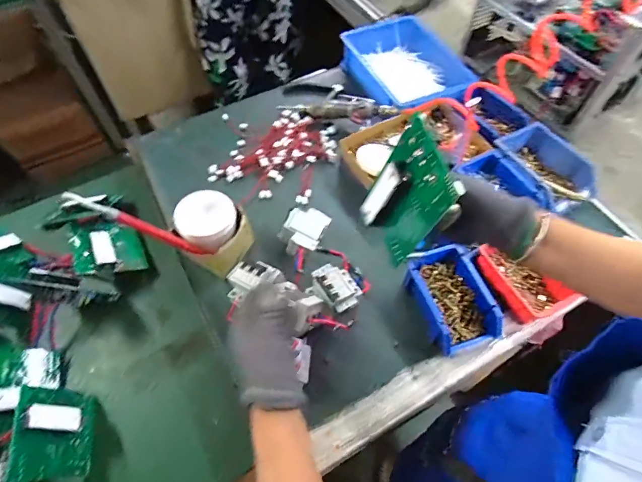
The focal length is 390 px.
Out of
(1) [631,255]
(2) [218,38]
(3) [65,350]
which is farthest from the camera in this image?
(2) [218,38]

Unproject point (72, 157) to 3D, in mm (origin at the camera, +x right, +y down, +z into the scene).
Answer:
(-1104, -371, 1757)

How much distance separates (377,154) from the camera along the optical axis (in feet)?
2.61

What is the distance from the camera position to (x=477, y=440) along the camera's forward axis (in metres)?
0.53

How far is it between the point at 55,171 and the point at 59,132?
0.556 feet

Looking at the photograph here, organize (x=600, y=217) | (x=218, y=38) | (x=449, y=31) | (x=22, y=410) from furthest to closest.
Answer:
(x=218, y=38)
(x=449, y=31)
(x=600, y=217)
(x=22, y=410)

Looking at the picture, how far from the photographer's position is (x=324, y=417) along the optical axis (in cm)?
57.6

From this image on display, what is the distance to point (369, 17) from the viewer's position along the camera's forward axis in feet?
4.07

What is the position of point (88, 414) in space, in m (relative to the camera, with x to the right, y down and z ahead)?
(-0.369, 0.275, 0.627)

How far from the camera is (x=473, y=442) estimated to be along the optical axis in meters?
0.54

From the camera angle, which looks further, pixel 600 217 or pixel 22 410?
pixel 600 217

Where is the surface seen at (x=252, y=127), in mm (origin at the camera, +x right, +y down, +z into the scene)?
(-164, -273, 949)

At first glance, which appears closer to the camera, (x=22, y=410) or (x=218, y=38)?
(x=22, y=410)

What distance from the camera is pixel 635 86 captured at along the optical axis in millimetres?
903

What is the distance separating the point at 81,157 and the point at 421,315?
173.9 centimetres

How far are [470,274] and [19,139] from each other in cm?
186.1

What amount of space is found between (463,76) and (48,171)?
173.1 centimetres

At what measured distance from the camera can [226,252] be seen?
0.66m

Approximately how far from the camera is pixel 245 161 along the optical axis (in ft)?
2.75

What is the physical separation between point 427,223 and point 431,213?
0.01 meters

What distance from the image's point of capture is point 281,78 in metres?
1.68

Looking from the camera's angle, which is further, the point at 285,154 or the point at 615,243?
the point at 285,154

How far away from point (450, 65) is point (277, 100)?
1.394 feet
